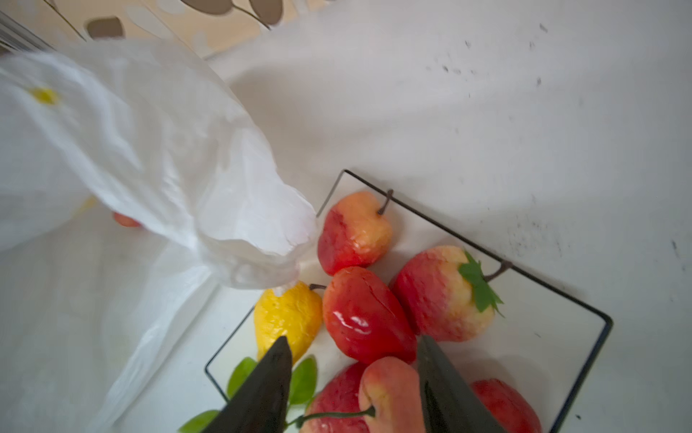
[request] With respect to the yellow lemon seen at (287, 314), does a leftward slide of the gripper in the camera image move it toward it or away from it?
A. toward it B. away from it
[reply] A. toward it
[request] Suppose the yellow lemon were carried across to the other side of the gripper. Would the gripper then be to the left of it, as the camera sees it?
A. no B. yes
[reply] B. yes
